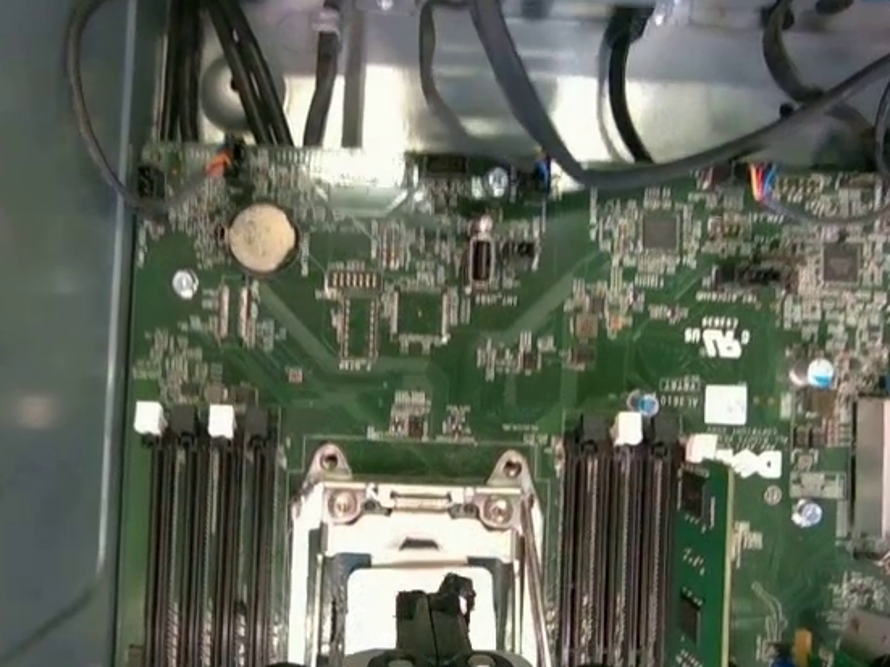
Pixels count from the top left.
- How far off is the board from whoever took this picture?
- 0.198 metres
- Width of the coin battery please.
- 0.021 metres
- How far away does the coin battery sit from the point where this was shot?
- 0.192 metres
